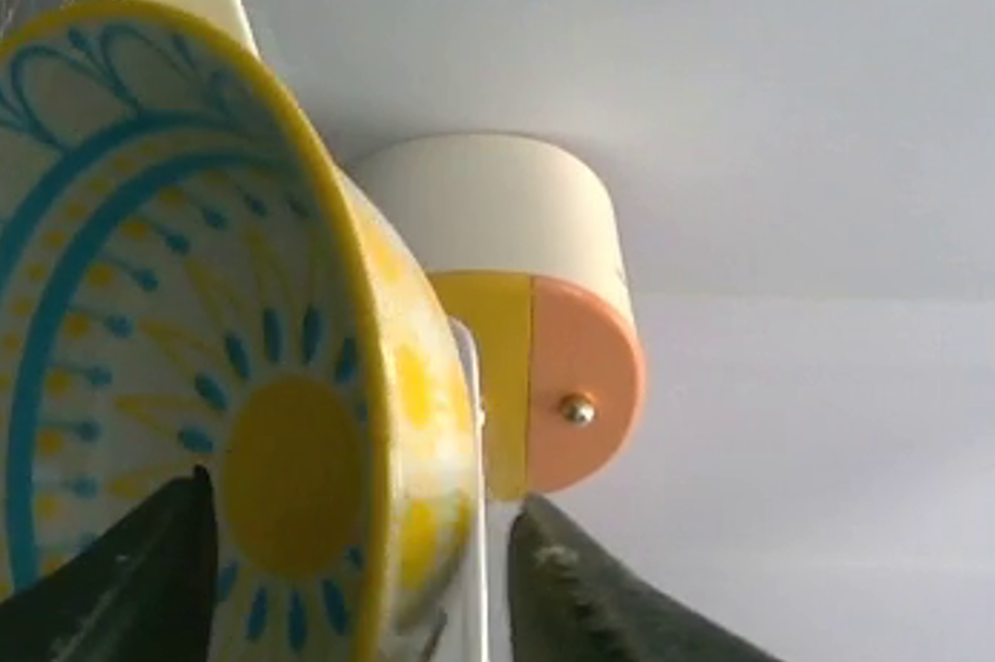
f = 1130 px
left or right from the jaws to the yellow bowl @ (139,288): Left
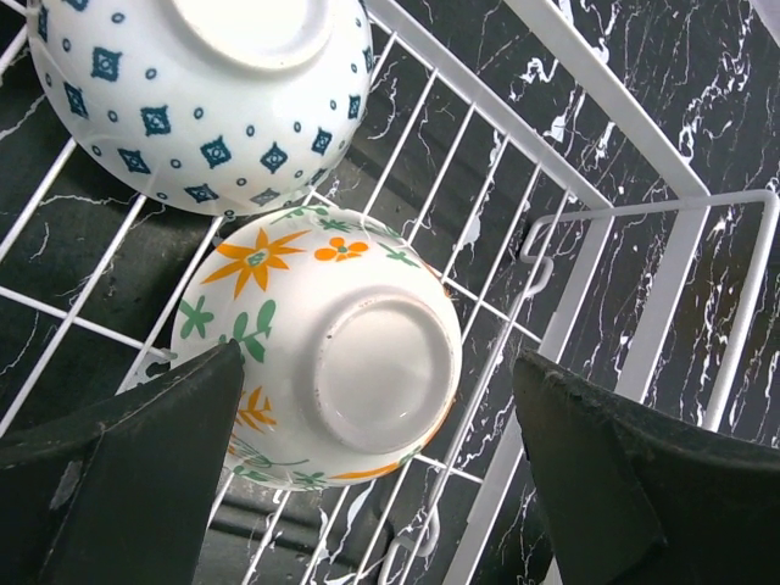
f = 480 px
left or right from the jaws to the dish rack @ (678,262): Right
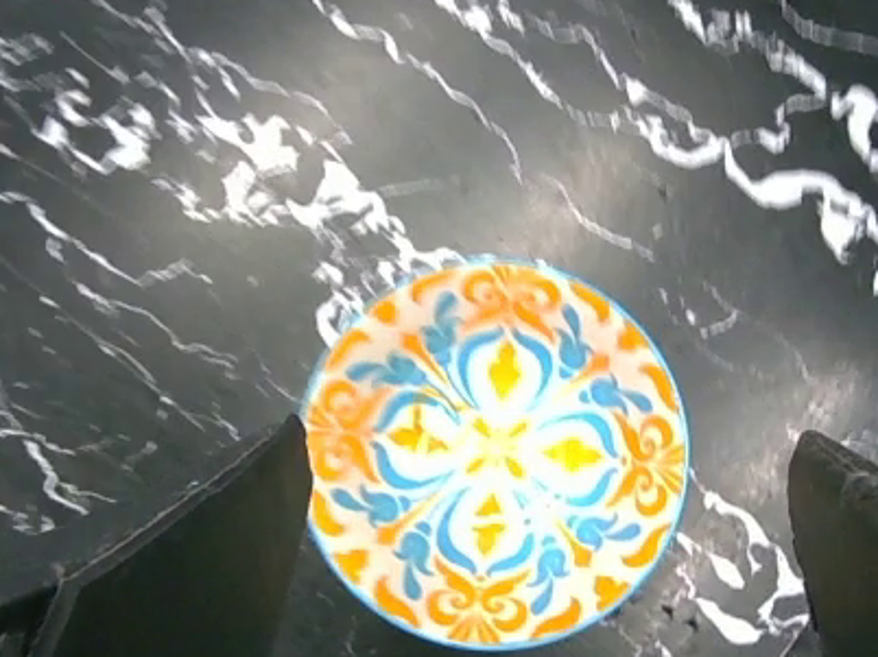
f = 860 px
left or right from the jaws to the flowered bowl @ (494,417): Left
